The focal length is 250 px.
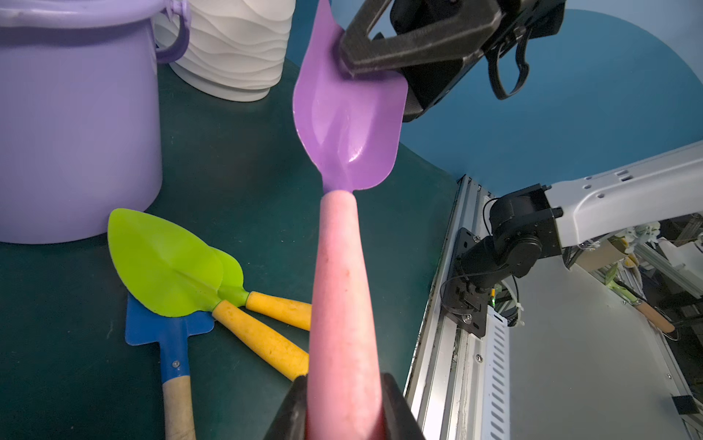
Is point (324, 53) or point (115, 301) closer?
point (324, 53)

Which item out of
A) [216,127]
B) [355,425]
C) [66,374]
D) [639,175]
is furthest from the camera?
[216,127]

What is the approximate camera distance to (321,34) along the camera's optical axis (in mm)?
129

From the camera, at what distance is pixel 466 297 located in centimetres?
34.4

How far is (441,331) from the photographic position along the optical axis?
0.32 m

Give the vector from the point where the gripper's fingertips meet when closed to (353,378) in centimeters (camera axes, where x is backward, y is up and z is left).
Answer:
(2.6, 1.2, -0.2)

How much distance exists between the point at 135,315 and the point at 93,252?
0.07 meters

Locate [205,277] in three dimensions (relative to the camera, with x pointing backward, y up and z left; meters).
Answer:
(-0.229, -0.038, 0.132)

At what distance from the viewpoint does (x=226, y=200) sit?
29.2 centimetres

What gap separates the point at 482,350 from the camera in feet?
1.08

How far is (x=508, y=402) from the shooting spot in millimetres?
303

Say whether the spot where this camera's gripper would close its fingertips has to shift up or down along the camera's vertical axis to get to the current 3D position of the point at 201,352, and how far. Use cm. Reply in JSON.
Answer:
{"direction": "down", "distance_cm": 4.3}

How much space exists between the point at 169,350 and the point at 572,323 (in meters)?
0.61

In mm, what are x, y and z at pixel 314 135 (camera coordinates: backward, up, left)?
(-140, 52, 19)

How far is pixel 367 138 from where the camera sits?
15.6cm

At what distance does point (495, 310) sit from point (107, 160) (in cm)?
47.7

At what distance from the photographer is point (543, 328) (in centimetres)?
40.4

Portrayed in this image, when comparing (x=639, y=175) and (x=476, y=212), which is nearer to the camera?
(x=639, y=175)

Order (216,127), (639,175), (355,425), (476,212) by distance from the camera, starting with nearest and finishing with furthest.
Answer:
(355,425) → (639,175) → (216,127) → (476,212)

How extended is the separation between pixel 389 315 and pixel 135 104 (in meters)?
0.30

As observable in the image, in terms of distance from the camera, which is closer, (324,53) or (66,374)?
(324,53)

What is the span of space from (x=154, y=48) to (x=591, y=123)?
0.66 m

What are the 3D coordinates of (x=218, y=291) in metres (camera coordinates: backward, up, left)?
(-0.230, -0.050, 0.121)

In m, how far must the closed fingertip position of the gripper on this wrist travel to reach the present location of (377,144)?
0.12

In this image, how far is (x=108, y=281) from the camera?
20.6cm

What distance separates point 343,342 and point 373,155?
112 millimetres

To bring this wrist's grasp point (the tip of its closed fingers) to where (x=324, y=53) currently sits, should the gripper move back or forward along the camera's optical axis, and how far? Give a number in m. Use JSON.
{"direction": "forward", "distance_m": 0.038}
